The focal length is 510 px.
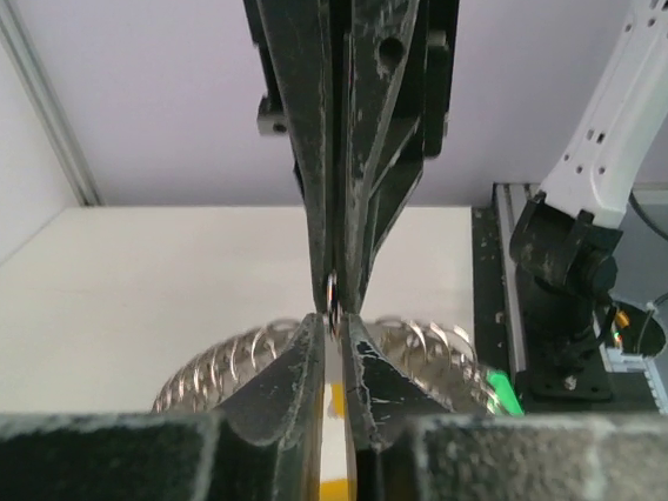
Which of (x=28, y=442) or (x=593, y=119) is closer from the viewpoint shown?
(x=28, y=442)

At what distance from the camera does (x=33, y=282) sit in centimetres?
72.6

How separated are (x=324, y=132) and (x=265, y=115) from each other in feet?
0.230

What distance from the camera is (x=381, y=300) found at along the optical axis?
608 mm

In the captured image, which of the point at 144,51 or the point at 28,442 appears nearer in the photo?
the point at 28,442

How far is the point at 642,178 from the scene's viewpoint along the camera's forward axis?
2.411 ft

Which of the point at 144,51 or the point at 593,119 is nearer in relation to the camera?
the point at 593,119

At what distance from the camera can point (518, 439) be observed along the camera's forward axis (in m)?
0.033

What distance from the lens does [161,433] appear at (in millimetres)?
33

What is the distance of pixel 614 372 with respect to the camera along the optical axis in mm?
477

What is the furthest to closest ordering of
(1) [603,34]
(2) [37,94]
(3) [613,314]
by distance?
(2) [37,94], (1) [603,34], (3) [613,314]

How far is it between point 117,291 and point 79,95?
36.6 centimetres

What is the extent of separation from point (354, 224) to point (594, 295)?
0.377m

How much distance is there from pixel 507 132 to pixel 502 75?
0.271 ft

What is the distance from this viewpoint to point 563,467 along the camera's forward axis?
1.23 inches

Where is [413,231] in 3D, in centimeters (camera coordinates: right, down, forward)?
(11.2, -2.7, 72.0)

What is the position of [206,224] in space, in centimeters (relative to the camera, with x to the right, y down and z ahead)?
(-20.1, -4.1, 80.5)

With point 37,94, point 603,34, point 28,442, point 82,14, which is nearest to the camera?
point 28,442

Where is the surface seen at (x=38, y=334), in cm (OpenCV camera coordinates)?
(-37.1, 10.6, 63.3)

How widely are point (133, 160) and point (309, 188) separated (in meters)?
0.823

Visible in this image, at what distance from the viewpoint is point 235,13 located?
28.25 inches

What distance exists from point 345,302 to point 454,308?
0.447 meters

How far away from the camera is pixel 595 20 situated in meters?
0.639
